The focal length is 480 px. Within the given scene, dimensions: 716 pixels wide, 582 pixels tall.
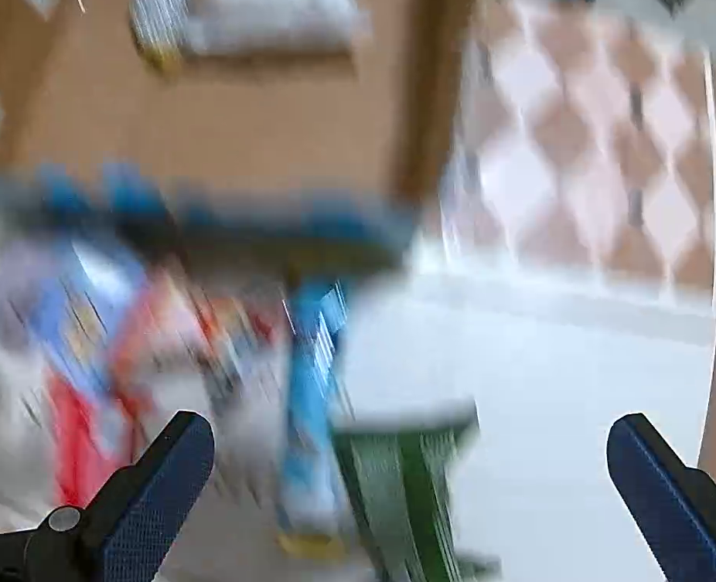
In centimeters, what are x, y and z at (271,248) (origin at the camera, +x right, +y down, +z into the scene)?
(-4.6, -2.2, 25.3)

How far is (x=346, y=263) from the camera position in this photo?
268mm

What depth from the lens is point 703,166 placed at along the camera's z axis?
0.884 feet

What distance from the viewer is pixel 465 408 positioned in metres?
0.263

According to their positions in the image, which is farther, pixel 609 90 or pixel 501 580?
pixel 609 90

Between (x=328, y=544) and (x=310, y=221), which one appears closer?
(x=310, y=221)

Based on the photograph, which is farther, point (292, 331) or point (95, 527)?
point (292, 331)

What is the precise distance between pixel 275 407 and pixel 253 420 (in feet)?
0.053

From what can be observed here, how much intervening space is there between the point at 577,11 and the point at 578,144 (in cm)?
11.8

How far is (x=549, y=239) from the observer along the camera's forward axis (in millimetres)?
271

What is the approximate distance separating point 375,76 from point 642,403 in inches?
10.49

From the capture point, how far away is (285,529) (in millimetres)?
245

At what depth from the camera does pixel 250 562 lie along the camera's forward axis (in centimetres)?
25.9

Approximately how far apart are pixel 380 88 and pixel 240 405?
0.208 meters

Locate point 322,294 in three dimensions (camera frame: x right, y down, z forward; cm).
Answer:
(-1.9, 0.2, 26.0)

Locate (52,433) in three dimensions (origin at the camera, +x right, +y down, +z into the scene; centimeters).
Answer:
(-21.6, 9.9, 27.3)

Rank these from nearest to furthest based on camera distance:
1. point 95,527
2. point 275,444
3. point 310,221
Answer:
1. point 95,527
2. point 310,221
3. point 275,444

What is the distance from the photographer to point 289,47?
0.869 ft

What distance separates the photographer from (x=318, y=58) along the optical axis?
0.914 feet

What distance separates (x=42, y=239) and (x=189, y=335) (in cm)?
11.9

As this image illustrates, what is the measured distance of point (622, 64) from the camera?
280 millimetres

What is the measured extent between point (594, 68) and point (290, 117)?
214 millimetres

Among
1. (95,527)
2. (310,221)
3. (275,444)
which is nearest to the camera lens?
(95,527)
